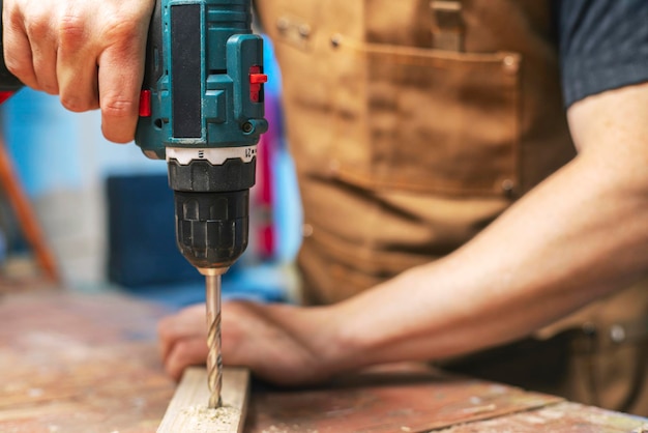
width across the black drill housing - 1.4 inches.
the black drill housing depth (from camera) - 22.5 inches.
